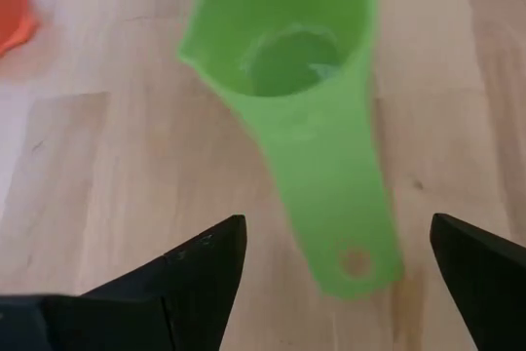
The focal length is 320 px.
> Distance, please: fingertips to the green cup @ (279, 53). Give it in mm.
92mm
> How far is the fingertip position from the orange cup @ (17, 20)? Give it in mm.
227mm
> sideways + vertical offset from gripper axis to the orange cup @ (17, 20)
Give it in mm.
183mm to the left, 79mm up
